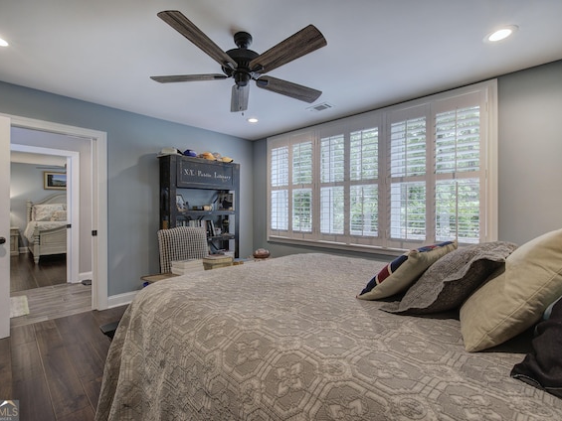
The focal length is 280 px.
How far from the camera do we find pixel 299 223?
4497 millimetres

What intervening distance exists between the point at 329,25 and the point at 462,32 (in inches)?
38.4

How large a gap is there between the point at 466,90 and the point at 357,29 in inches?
63.0

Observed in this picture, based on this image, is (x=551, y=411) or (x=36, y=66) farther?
(x=36, y=66)

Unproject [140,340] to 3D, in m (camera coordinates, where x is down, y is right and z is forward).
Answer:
(0.67, -0.73, 1.43)

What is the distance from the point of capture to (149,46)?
2.21 metres

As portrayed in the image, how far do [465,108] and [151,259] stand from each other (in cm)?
422

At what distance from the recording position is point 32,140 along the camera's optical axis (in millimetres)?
4412

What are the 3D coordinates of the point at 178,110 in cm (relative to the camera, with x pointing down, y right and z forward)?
(-132, -135, 365)

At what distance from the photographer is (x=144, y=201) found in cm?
384

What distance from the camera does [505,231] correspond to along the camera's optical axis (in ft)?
8.98

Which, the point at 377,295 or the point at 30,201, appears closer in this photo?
the point at 377,295

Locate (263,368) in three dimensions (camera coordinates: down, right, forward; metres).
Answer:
(0.49, -0.06, 0.87)

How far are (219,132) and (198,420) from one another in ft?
14.2

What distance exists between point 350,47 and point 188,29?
1.33 m

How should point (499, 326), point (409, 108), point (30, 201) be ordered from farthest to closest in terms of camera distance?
point (30, 201) → point (409, 108) → point (499, 326)

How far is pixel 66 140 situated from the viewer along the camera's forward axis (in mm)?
4674

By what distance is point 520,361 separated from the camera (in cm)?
78

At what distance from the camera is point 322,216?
4192 mm

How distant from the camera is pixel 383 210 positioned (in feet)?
11.5

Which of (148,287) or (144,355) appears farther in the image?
(148,287)

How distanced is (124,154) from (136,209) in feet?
2.43

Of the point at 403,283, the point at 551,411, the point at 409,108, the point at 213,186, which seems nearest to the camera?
the point at 551,411
